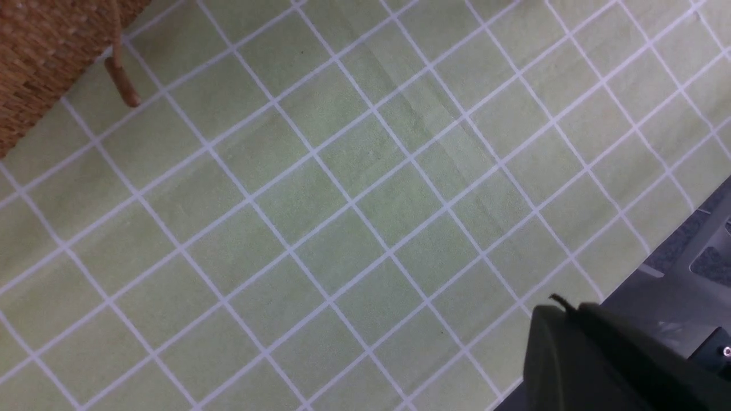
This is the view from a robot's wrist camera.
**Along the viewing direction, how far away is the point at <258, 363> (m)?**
0.300 meters

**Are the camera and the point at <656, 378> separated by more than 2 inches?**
yep

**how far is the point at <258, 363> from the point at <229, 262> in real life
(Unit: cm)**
6.1 centimeters

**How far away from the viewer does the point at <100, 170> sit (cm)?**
29.1 centimeters

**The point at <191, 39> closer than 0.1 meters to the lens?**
nope

